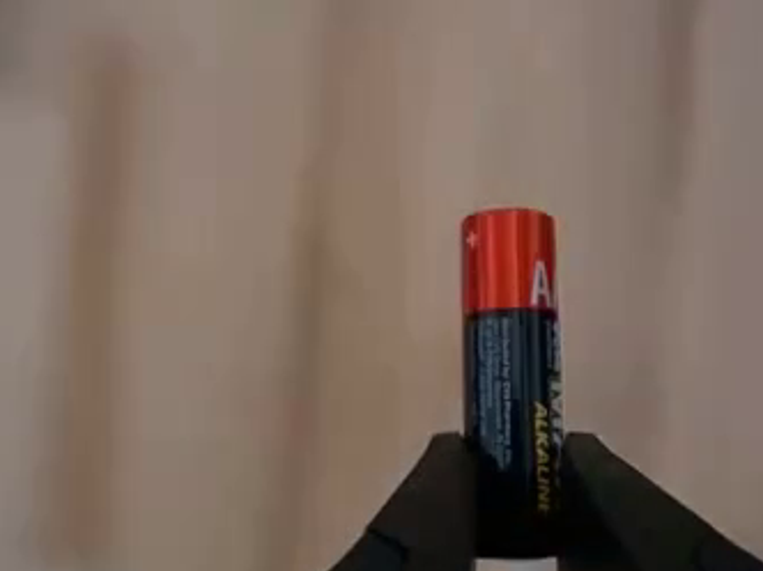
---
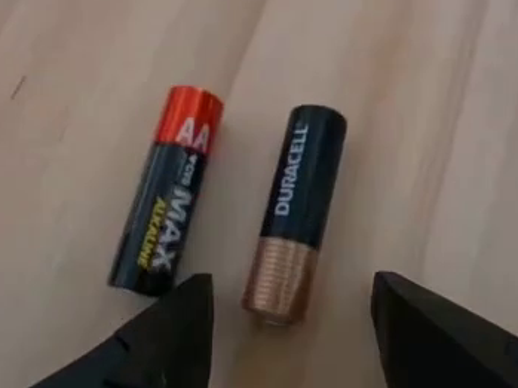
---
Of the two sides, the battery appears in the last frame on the left.
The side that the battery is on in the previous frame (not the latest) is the right.
